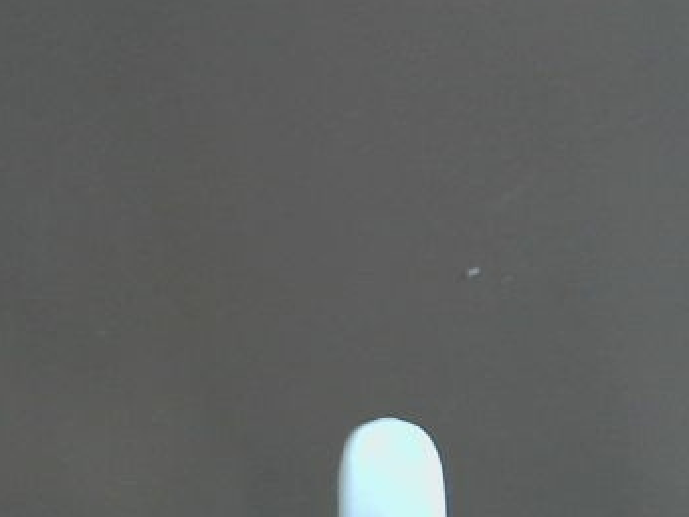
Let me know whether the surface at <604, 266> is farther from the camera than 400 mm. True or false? False.
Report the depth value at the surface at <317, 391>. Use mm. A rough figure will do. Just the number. 257
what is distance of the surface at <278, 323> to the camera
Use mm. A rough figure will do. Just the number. 259
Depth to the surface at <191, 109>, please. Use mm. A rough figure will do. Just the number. 266
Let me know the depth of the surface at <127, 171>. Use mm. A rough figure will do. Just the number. 270
